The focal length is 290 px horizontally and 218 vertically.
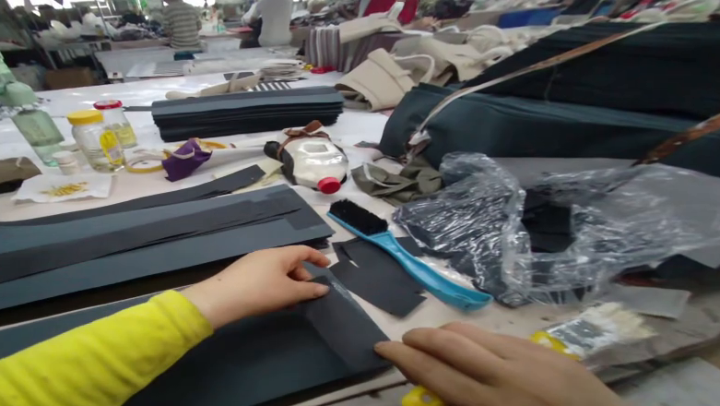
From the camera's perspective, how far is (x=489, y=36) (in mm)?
1442

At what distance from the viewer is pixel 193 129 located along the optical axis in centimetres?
63.9

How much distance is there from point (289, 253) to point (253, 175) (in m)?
0.334

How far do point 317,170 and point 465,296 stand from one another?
284mm

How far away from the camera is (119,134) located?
563mm

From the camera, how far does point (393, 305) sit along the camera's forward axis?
1.044 ft

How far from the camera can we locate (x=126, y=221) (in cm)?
27.8

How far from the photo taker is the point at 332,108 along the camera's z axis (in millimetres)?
786

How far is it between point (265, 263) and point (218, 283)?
0.041 metres

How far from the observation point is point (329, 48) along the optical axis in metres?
1.586

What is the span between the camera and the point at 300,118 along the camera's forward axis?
0.756 meters

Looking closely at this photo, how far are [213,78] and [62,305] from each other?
159.5cm

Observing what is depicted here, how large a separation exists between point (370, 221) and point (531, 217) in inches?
7.24

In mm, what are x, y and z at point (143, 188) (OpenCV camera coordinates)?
(-367, -47, 433)

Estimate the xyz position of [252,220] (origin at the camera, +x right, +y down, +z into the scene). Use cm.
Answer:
(-12.4, 2.5, 34.1)

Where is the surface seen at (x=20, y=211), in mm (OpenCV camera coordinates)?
(-527, 0, 309)

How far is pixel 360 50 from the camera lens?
4.557 feet

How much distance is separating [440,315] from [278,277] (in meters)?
0.199
